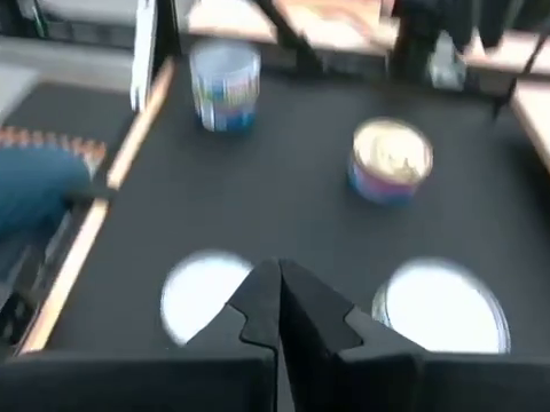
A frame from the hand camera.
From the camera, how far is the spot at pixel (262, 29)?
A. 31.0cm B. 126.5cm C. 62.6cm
C

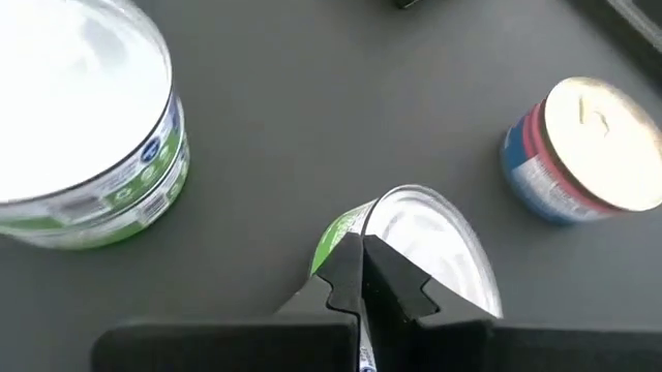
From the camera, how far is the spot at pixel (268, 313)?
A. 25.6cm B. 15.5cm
B

